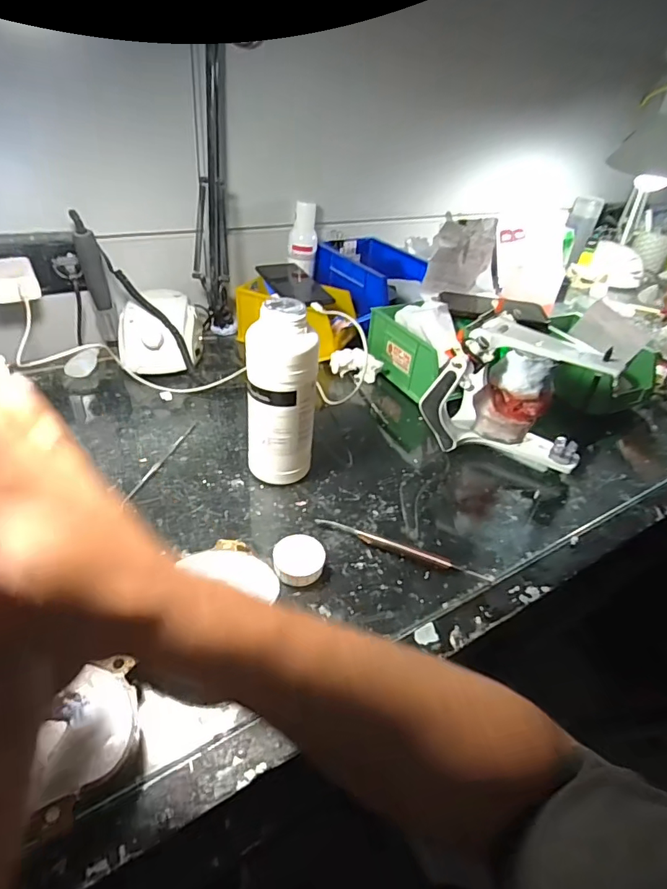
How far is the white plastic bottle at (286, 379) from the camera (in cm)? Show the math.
Edges: (280, 297), (280, 485)
Actual size parallel to the image plane ~ 18.9 cm
Size in pixels = 485 - 297 = 188 px
Focal length ~ 490 px
Distance from the camera = focal length * actual size / size in pixels = 490 * 18.9 / 188 = 49.3 cm
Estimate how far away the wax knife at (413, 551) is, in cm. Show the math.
Edges: (315, 521), (491, 581)
Actual size parallel to the image plane ~ 17.7 cm
Size in pixels = sqrt((491 - 315)**2 + (581 - 521)**2) = 186 px
Distance from the camera = focal length * actual size / size in pixels = 490 * 17.7 / 186 = 46.6 cm
